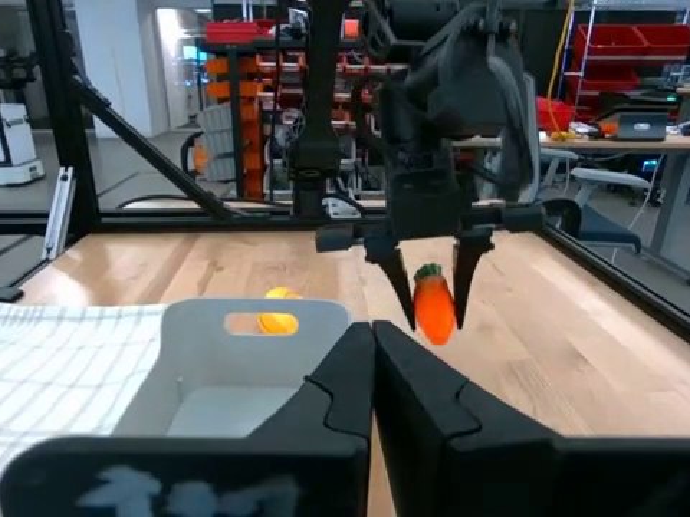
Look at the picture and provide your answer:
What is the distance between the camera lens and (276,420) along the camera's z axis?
0.200 feet

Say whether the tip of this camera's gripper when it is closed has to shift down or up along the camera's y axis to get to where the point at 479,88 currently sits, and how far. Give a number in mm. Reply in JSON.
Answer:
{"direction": "up", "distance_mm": 126}

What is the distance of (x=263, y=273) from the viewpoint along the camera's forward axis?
0.586m

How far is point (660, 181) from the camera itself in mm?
3109

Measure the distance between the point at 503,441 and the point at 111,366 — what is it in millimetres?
390

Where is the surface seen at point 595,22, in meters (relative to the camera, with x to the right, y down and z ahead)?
(2.062, -1.948, 3.944)

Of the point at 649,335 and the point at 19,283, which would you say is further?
the point at 19,283

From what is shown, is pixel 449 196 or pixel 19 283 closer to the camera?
pixel 449 196

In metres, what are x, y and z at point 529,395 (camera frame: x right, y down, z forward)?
(0.146, 0.109, 0.376)

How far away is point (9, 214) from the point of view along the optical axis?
717 millimetres

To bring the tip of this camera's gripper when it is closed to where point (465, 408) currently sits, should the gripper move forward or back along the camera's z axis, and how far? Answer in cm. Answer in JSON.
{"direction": "back", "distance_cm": 4.5}

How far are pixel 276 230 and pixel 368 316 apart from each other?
0.298 metres

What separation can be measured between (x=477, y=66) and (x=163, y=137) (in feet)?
15.999

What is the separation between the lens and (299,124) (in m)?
0.676

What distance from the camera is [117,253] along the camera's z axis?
638mm

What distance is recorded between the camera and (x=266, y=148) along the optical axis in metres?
2.513

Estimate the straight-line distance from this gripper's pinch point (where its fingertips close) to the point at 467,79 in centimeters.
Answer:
23.6

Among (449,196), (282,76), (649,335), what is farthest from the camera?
(282,76)

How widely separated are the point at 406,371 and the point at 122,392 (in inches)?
12.99

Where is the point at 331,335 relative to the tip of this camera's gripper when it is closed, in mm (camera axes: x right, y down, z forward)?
(-16, 39, 245)

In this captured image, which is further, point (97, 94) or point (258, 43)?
point (258, 43)

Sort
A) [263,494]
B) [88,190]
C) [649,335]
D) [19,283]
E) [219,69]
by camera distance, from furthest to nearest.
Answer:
1. [219,69]
2. [88,190]
3. [19,283]
4. [649,335]
5. [263,494]

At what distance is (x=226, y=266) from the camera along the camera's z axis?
0.603m

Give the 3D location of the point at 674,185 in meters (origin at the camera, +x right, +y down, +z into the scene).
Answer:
(1.851, -0.408, 2.700)

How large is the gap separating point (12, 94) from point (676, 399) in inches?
164.13

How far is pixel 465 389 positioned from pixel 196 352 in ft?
1.060

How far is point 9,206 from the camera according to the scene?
0.765 m
